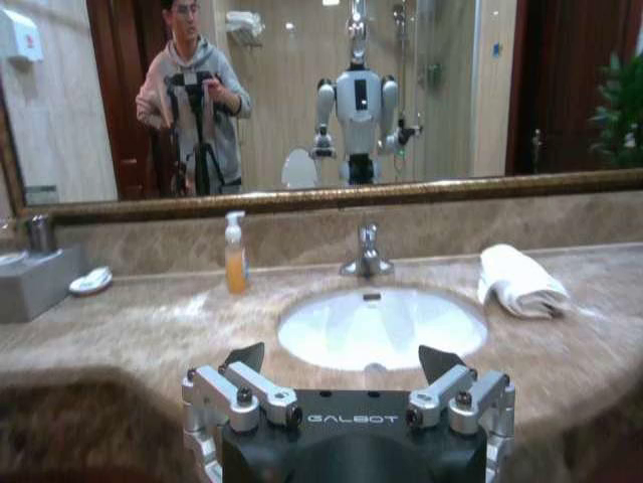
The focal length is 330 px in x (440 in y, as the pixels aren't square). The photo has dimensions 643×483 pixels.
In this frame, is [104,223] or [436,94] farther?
[436,94]

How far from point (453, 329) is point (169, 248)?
2.410 ft

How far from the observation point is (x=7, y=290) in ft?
2.320

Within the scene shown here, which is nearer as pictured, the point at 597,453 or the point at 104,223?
the point at 597,453

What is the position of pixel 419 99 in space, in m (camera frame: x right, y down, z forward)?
(0.830, -0.961, 2.865)

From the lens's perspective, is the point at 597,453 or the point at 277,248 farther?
the point at 277,248

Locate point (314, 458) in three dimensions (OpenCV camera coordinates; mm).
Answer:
(-3, 48, 97)

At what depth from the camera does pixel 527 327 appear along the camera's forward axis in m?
0.585

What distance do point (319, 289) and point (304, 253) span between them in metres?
0.131

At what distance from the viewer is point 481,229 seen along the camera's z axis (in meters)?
0.873

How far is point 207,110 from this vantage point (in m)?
1.676

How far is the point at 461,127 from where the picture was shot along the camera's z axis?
2.386 m

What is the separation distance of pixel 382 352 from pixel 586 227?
27.39 inches

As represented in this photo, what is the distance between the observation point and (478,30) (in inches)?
84.44

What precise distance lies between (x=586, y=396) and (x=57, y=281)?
1.080 m

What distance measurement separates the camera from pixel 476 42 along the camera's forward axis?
2.173 m

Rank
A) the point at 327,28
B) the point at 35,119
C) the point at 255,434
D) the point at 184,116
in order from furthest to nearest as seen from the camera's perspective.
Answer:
the point at 327,28 > the point at 184,116 > the point at 35,119 > the point at 255,434

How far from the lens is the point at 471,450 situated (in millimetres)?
100

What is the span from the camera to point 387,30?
2.801 m

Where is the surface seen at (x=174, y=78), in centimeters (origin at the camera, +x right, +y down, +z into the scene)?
(-76.6, -62.5, 163.4)

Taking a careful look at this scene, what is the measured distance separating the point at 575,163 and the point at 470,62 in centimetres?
105.7

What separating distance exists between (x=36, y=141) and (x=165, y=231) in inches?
21.90

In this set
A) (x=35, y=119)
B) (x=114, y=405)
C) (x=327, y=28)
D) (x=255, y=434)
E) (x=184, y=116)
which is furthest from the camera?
(x=327, y=28)
